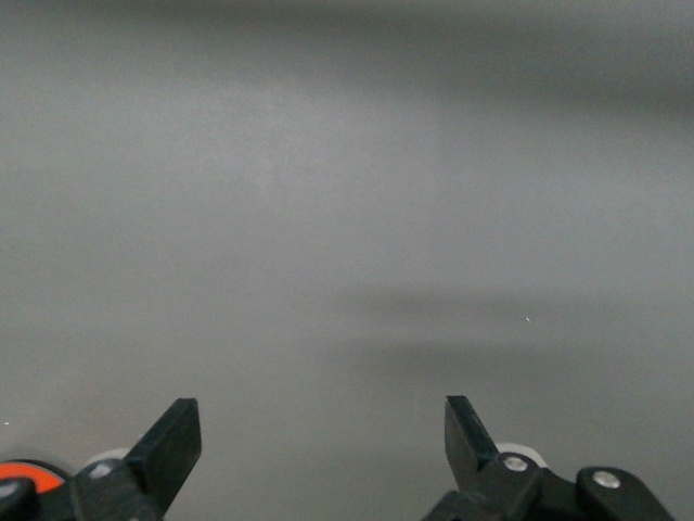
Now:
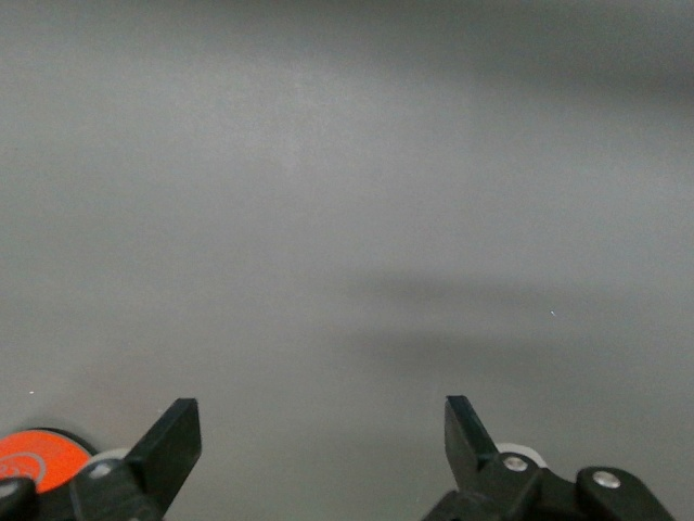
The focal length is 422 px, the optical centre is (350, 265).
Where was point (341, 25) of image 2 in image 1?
[307, 48]
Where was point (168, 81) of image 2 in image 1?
[140, 107]
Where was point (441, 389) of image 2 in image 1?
[423, 400]
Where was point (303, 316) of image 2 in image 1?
[281, 333]
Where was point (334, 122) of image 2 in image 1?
[305, 141]
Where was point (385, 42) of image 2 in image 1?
[351, 63]
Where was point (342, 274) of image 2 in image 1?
[318, 289]
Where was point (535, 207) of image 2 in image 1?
[504, 217]
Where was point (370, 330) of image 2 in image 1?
[349, 344]
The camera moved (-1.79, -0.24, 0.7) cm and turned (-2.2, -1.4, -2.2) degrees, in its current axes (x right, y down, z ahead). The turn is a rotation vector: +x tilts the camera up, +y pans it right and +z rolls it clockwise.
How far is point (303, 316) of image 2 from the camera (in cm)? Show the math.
Match in image 1: (281, 333)
Lens distortion: small
Corrected for the turn = (281, 333) rotated by (2.2, 1.4, 2.2) degrees = (290, 314)
Parallax in x = 290 - 303 = -13 px
Pixels from centre = 290 - 350 = -60 px
Depth = (focal length × move right - pixels from centre × move ahead) / parallax = (422 × (-1.79) - (-60) × 0.7) / (-13) = (-755.38 - (-42)) / (-13) = -713.38 / (-13) = 54.9 cm
